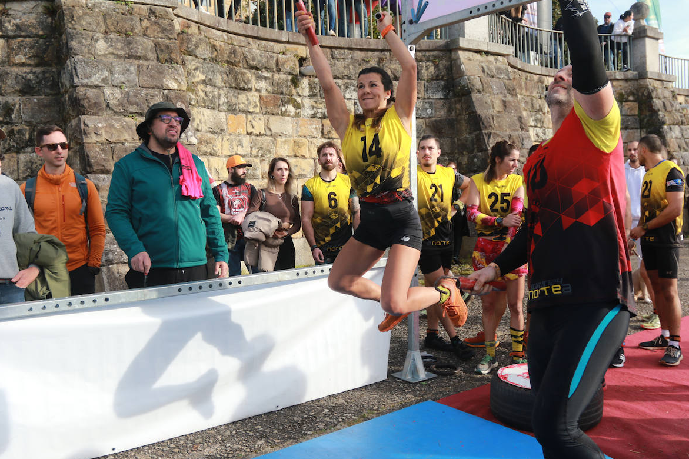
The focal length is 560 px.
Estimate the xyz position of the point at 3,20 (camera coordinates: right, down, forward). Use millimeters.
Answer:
(-4764, -2922, 7825)

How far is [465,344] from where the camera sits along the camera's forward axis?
18.2 feet

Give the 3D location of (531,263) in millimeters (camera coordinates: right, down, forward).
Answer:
(792, 146, 2335)

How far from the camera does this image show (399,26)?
12688 millimetres

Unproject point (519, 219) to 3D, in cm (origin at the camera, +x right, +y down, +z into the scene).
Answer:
(144, -8, 454)

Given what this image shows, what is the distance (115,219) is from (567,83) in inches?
122

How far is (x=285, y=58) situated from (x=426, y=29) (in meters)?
6.44

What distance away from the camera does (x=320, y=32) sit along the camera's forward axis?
38.6ft

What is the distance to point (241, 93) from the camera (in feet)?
33.6

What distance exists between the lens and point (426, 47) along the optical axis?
12.3 metres

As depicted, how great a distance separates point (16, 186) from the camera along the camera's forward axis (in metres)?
3.99

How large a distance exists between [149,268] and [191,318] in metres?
0.62

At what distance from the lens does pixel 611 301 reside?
2.09 m

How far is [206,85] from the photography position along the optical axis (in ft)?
31.6

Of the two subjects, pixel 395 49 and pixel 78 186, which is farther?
pixel 78 186

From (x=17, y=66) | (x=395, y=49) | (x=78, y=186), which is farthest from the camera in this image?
(x=17, y=66)

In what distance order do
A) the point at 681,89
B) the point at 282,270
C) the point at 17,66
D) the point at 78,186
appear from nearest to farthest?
the point at 282,270, the point at 78,186, the point at 17,66, the point at 681,89

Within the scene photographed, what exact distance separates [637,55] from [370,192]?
61.7ft

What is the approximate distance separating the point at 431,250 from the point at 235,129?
585cm

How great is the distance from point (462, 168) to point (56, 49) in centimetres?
801

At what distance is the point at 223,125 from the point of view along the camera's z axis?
9.91 meters

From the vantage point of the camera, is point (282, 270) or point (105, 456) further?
point (282, 270)

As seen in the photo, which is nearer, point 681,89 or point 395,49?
point 395,49
